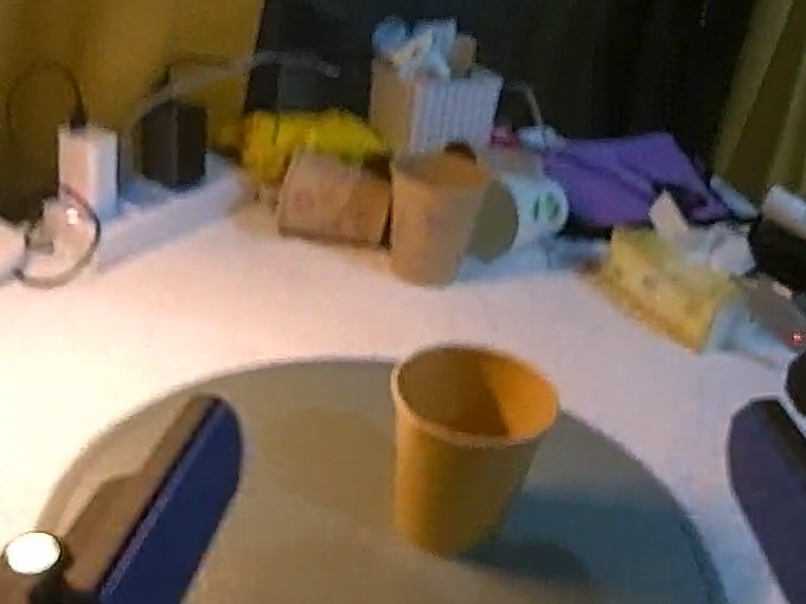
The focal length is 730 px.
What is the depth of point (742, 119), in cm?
121.7
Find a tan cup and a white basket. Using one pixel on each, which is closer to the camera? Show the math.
Tan cup: pixel (473, 412), depth ≈ 33.4 cm
White basket: pixel (414, 113), depth ≈ 64.6 cm
Compare the depths: 33.4 < 64.6
Closer: tan cup
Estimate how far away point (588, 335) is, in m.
0.517
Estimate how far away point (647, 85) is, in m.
1.255
